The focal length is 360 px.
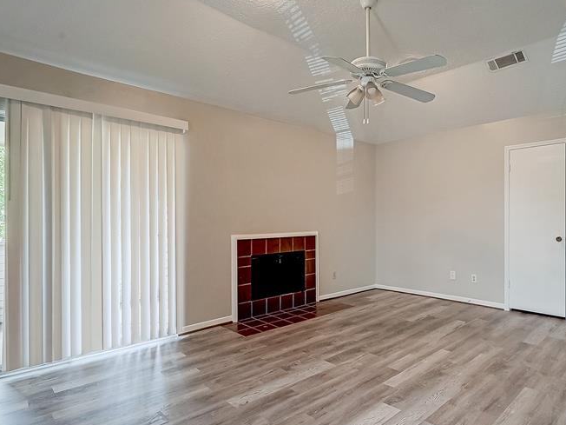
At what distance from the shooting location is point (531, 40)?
9.56 feet

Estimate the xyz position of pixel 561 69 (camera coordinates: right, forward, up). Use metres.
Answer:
(2.88, 3.40, 1.48)

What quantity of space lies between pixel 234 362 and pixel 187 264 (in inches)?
52.8

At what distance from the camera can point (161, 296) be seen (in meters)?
3.95

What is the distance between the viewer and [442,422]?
2.10m

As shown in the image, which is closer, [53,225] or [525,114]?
[53,225]

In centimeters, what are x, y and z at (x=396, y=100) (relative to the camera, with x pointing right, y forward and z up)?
(156, 474, 151)

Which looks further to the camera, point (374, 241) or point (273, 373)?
point (374, 241)

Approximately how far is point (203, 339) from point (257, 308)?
0.95 metres

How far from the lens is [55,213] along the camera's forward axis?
3.38m

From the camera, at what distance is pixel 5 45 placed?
10.4 feet

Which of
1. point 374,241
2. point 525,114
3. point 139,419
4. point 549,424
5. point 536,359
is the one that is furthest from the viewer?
point 374,241

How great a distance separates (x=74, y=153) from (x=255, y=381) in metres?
2.54

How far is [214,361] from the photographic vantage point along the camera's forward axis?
3286 mm

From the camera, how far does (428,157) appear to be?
5456 mm

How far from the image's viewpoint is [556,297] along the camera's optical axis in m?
4.07

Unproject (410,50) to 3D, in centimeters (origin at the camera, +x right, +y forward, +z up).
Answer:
(119, 324, 149)

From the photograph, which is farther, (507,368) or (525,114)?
(525,114)

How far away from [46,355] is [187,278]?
1347 mm

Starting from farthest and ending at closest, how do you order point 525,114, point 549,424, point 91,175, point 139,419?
point 525,114 > point 91,175 > point 139,419 > point 549,424

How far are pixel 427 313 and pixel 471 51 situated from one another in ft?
10.2

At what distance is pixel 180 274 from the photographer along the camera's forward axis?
410 cm

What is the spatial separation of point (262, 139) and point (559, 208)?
152 inches
